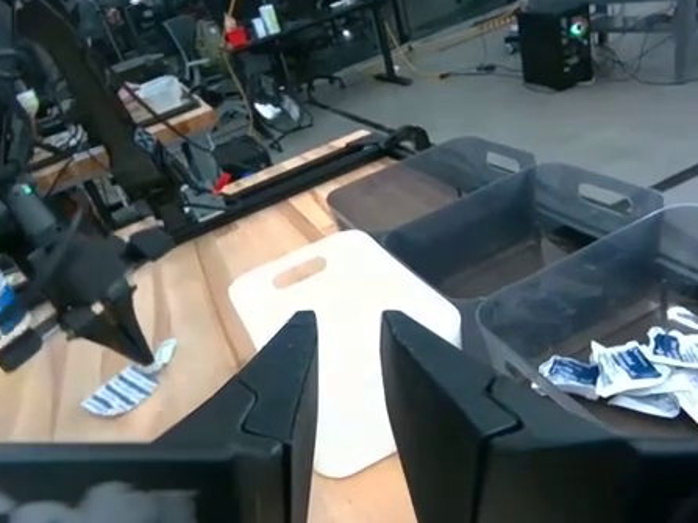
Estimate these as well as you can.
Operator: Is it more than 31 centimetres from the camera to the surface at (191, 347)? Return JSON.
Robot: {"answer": true}
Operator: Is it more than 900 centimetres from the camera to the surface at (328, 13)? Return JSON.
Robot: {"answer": false}
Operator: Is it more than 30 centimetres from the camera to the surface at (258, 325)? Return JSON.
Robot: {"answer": true}
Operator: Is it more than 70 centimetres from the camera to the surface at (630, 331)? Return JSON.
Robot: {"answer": false}
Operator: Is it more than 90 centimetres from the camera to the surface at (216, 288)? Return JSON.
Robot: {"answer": false}
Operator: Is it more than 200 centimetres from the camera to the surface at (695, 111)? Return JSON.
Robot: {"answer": true}
